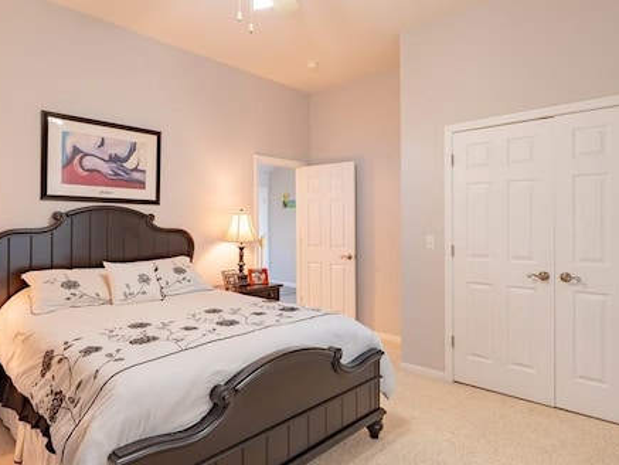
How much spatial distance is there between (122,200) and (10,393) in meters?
1.66

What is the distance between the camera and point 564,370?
3009 mm

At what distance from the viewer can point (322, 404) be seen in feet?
7.36

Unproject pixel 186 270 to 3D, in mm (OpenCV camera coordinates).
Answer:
(-1026, 309, 3484)

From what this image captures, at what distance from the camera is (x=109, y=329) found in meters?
2.19

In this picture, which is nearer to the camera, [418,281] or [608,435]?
[608,435]

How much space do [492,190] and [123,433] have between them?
2886 millimetres

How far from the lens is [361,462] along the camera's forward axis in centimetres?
231

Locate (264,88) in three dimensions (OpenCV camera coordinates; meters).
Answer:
(-0.52, -1.63, 4.76)

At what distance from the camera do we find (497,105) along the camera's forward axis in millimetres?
3235

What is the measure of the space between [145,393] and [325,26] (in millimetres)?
3137

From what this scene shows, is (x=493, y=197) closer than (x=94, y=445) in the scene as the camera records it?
No

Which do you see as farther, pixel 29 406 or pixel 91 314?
pixel 91 314

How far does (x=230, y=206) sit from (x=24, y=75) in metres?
2.09

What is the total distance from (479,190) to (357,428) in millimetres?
1972

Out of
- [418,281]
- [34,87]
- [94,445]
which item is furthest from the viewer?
[418,281]

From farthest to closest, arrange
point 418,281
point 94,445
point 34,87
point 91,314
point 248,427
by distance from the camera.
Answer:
point 418,281
point 34,87
point 91,314
point 248,427
point 94,445

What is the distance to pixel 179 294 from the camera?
129 inches

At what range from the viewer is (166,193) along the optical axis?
3.86 meters

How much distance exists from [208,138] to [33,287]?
2150 millimetres

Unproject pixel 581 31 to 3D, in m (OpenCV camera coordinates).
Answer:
(1.77, -1.32, 2.88)

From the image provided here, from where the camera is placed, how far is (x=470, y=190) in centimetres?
338

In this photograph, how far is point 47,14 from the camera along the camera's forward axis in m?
3.04
